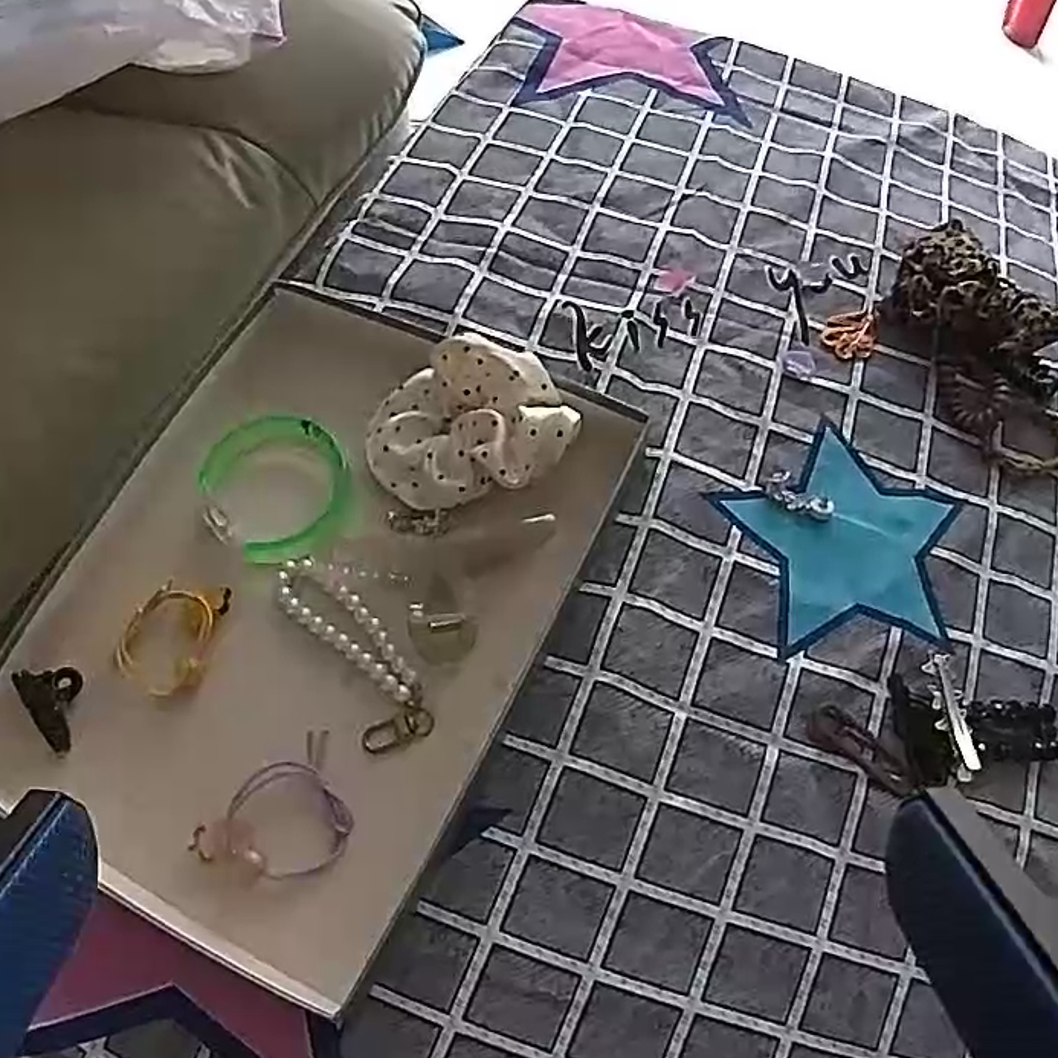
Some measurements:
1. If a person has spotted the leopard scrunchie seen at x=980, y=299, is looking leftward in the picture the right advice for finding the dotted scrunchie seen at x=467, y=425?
yes
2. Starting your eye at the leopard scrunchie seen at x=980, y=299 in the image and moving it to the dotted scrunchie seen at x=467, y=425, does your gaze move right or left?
left
